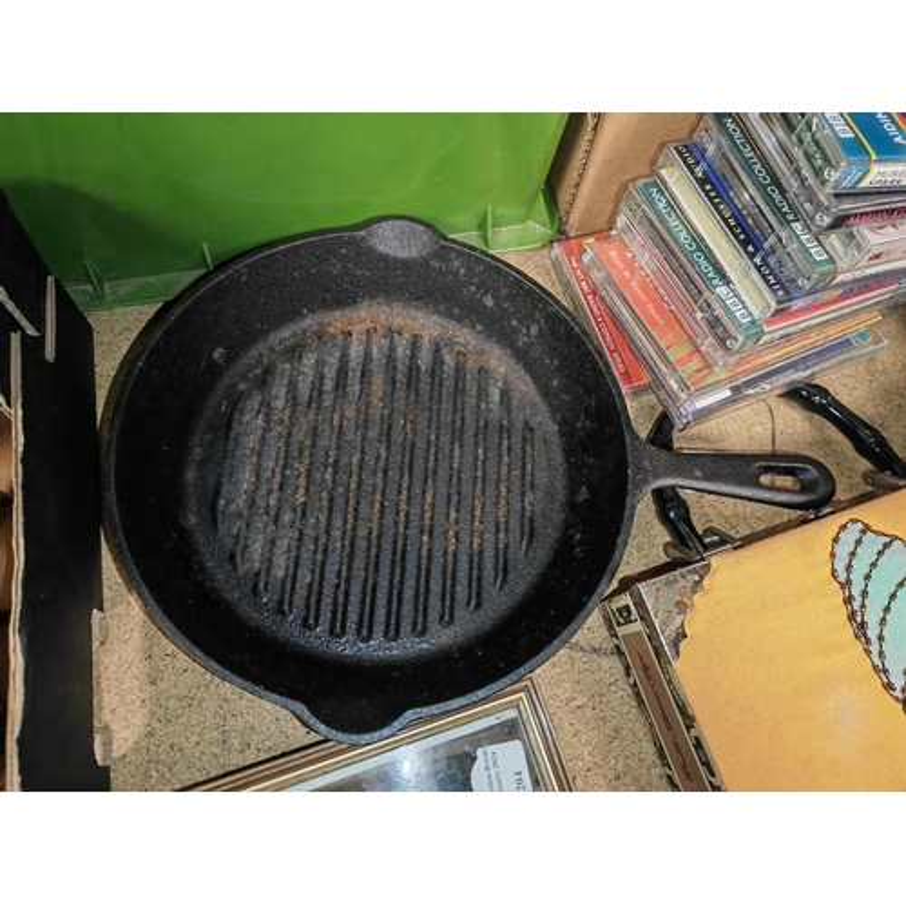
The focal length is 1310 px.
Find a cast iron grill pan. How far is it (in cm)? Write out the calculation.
Position in the image: (381, 473)
Edge pixels: (104, 468), (832, 484)
Span in pixels = √((832 − 104)² + (484 − 468)²) = 728 px
True span ≈ 39.6 cm
Depth = focal length × true span ÷ span in pixels = 1310 × 39.6 ÷ 728 = 71.3 cm
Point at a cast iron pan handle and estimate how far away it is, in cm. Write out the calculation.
Position in the image: (738, 475)
Edge pixels: (635, 462), (836, 486)
Span in pixels = √((836 − 635)² + (486 − 462)²) = 202 px
True span ≈ 10.4 cm
Depth = focal length × true span ÷ span in pixels = 1310 × 10.4 ÷ 202 = 67.4 cm
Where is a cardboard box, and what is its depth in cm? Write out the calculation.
Position in the image: (607, 162)
Edge pixels: (559, 207), (696, 113)
Span in pixels = √((696 − 559)² + (207 − 113)²) = 166 px
True span ≈ 9.6 cm
Depth = focal length × true span ÷ span in pixels = 1310 × 9.6 ÷ 166 = 75.8 cm
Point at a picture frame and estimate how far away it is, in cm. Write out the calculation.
Position in the image: (426, 756)
Edge pixels: (187, 789), (553, 738)
Span in pixels = √((553 − 187)² + (789 − 738)²) = 370 px
True span ≈ 20.1 cm
Depth = focal length × true span ÷ span in pixels = 1310 × 20.1 ÷ 370 = 71.2 cm
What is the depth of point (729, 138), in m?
0.67
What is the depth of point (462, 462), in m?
0.73
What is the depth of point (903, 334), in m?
0.83
